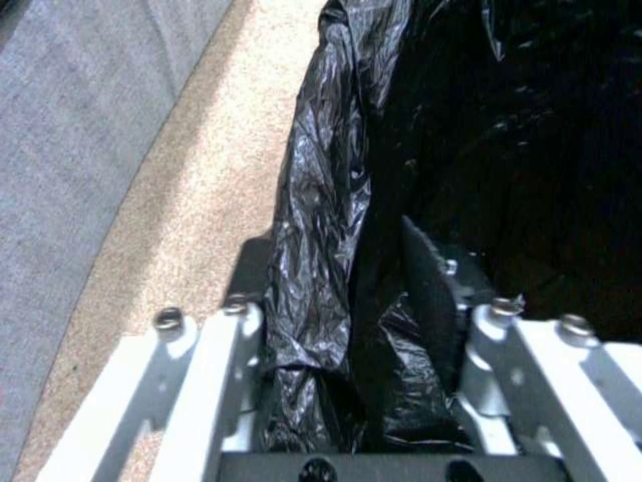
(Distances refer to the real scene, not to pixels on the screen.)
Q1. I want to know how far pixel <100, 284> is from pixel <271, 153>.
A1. 8.8 in.

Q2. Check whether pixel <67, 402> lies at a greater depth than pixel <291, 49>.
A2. No.

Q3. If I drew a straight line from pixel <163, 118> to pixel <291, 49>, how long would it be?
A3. 7.2 in.

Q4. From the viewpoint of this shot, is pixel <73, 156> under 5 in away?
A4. No.

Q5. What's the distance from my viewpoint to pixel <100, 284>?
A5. 14.1 in.

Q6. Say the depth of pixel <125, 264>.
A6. 14.4 in.

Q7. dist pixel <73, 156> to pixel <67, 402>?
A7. 7.3 in.

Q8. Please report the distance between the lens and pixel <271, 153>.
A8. 15.9 in.

